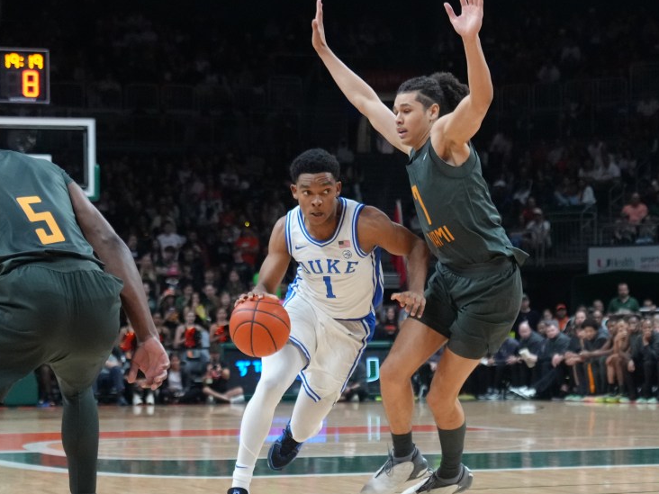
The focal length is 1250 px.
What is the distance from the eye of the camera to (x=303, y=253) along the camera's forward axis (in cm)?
632

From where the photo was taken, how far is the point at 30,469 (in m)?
8.20

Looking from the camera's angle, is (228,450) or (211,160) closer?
(228,450)

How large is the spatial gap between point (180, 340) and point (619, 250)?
8.39 metres

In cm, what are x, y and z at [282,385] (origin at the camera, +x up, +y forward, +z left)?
(-66, 599, 23)

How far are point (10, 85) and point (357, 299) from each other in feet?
27.1

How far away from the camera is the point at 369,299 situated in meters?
6.51

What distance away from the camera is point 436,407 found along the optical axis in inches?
245

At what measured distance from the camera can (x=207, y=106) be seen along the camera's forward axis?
26952mm

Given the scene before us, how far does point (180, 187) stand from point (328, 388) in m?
19.2

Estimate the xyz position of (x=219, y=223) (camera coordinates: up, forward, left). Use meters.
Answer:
(0.45, 24.14, 2.12)

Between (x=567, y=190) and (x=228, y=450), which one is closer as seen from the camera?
(x=228, y=450)

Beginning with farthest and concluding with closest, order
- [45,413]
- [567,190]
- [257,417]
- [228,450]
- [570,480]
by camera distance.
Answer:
[567,190], [45,413], [228,450], [570,480], [257,417]

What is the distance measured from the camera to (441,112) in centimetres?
639

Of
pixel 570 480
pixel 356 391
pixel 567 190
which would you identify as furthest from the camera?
pixel 567 190

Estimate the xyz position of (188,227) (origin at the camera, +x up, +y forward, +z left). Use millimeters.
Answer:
(382, 24270, 2719)

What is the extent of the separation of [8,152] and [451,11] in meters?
2.31

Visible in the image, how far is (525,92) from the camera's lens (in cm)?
2740

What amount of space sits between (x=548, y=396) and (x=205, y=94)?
11714 mm

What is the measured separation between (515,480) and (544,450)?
2.07m

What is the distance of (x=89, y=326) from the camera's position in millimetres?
4087

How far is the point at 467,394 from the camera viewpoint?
19292 mm

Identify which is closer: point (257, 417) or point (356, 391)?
point (257, 417)
